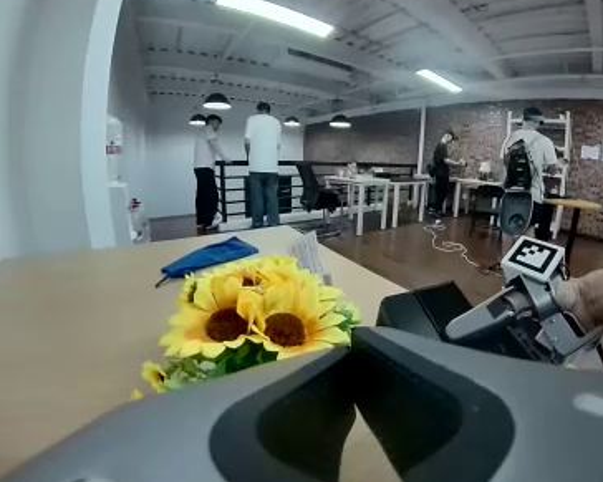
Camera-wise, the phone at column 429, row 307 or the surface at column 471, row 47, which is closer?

Pretty sure it's the phone at column 429, row 307.

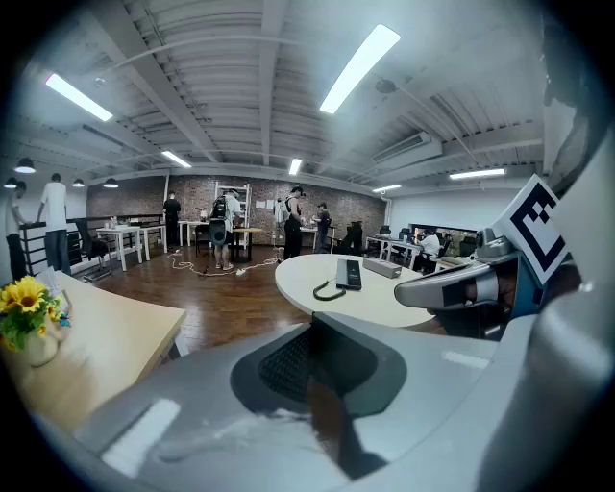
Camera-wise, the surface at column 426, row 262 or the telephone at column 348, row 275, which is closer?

Pretty sure it's the telephone at column 348, row 275.

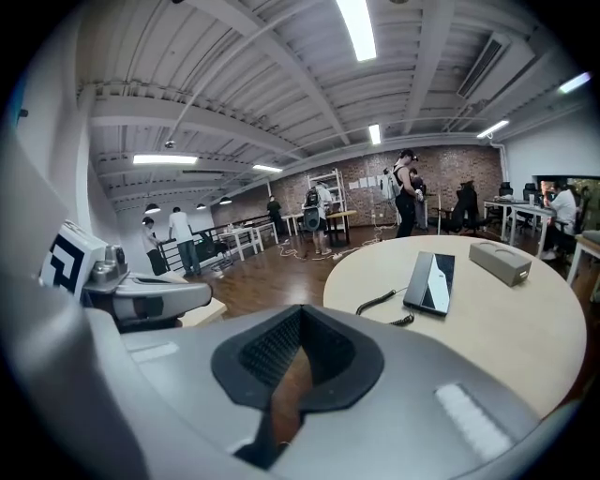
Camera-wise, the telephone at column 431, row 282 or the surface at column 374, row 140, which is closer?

Pretty sure it's the telephone at column 431, row 282.

